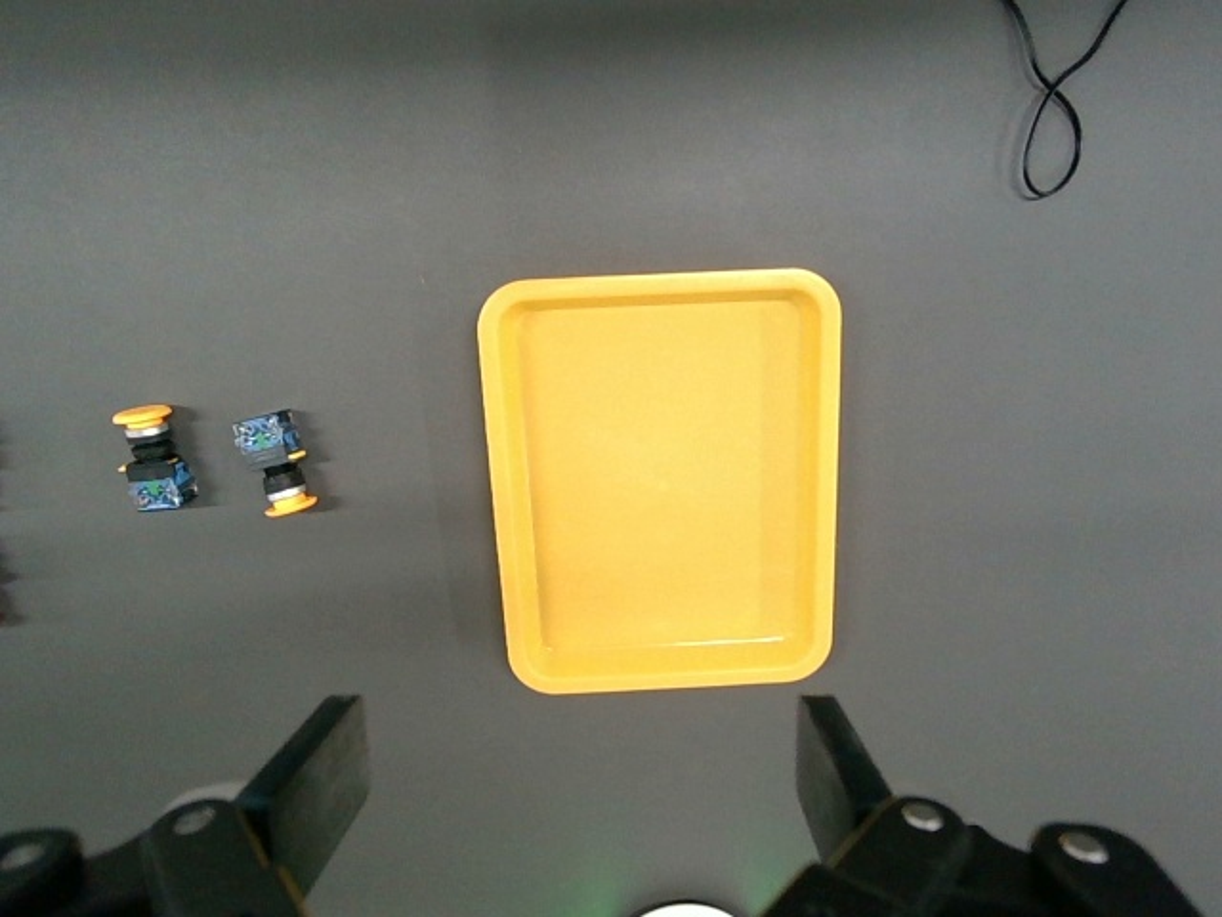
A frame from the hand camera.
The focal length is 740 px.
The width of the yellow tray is 0.265 m.
